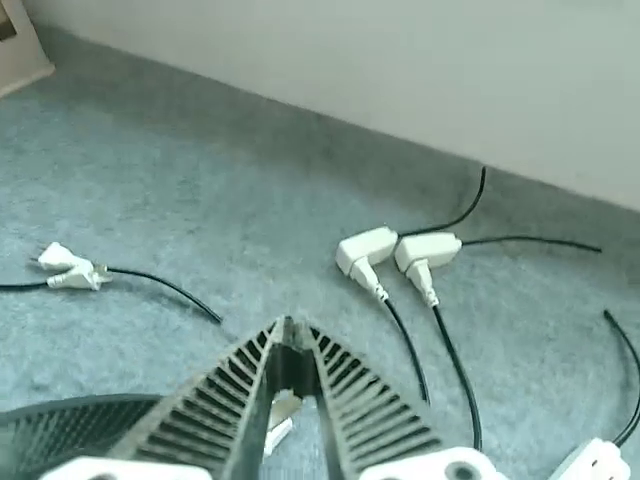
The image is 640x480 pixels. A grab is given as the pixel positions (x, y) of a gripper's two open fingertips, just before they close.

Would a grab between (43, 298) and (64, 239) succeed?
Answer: Yes

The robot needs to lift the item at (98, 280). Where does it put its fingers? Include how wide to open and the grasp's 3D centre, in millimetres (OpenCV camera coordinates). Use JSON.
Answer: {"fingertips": [[46, 300], [100, 255]], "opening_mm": 53, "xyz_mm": [-212, 30, 374]}

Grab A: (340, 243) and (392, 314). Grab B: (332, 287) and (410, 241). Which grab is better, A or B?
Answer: A

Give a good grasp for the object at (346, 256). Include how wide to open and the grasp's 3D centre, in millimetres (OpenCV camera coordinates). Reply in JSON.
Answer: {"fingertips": [[332, 287], [397, 230]], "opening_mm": 86, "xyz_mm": [31, 15, 394]}

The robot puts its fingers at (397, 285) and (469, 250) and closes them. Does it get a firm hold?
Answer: Yes

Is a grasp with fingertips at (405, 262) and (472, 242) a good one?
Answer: No

